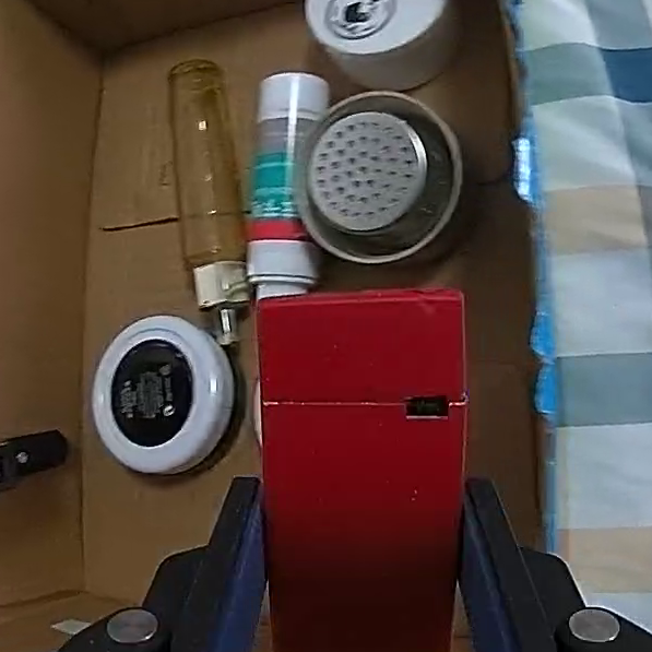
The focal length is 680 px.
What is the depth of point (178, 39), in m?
0.37
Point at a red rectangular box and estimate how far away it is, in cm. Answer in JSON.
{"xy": [360, 447], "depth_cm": 10.5}
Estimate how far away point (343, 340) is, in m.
0.10
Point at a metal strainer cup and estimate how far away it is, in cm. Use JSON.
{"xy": [382, 179], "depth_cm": 25.6}
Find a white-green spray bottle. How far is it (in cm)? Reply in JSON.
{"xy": [284, 174], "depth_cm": 30.0}
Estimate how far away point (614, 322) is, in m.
0.28
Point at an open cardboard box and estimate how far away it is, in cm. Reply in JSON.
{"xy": [16, 196], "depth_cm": 31.3}
